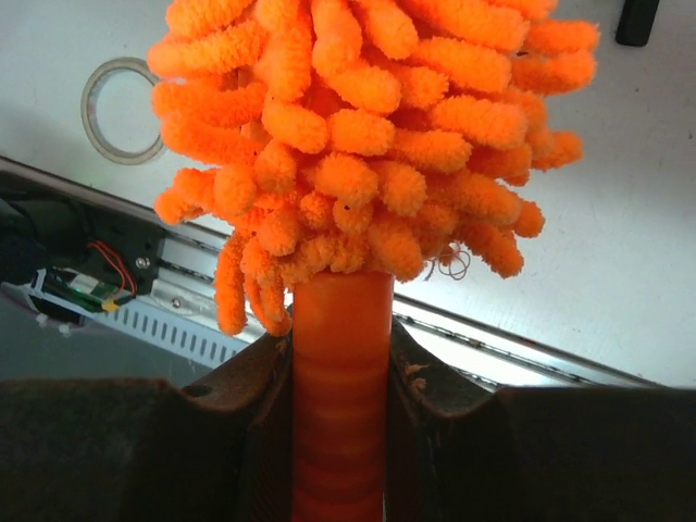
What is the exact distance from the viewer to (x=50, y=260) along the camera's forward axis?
0.38 meters

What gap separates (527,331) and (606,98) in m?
0.19

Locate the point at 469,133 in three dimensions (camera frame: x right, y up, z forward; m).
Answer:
(0.025, 0.027, 0.088)

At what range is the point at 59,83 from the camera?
1.329ft

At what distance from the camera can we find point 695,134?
31.3cm

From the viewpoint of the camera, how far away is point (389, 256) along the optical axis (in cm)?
9.1

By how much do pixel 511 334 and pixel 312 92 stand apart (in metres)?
0.33

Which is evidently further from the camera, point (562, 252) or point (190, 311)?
point (190, 311)

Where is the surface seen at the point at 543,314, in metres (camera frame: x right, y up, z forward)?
(0.163, -0.041, 0.356)

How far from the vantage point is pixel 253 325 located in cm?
40.6

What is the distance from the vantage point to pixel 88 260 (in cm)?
41.9

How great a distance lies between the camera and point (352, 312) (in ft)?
0.34

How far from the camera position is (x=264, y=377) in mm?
90

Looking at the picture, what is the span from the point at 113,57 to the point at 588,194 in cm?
42.7

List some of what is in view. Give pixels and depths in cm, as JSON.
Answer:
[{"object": "orange handle", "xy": [339, 371], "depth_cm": 10.4}]

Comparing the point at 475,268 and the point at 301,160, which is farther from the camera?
the point at 475,268

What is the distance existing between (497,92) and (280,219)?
5.3cm
